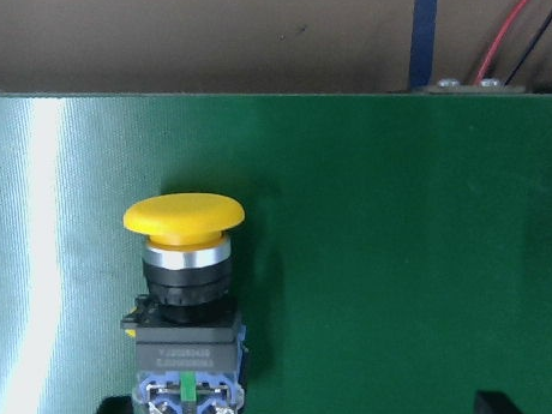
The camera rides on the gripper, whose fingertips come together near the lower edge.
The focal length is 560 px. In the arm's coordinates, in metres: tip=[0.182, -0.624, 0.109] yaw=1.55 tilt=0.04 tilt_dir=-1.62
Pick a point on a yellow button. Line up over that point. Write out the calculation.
Yellow button: pixel (178, 220)
Where the gripper would land: (296, 346)
Offset right in the picture ≈ -0.035 m
Offset up in the picture ≈ 0.052 m
Picture right, in the arm's axes = (cos(yaw), sin(yaw)) = (cos(1.55), sin(1.55)) = (0.021, 1.000)
Picture up, in the arm's axes = (-sin(yaw), cos(yaw)) = (-1.000, 0.021)
Move = offset right × picture right + offset up × picture up = -0.035 × (0.021, 1.000) + 0.052 × (-1.000, 0.021) = (-0.053, -0.034) m
New position = tip + move = (0.182, -0.624) + (-0.053, -0.034) = (0.129, -0.658) m
Length of the move = √((-0.053)² + (-0.034)²) = 0.063 m
Lined up to begin with (within 0.02 m)? 0.063 ≥ 0.02, so no
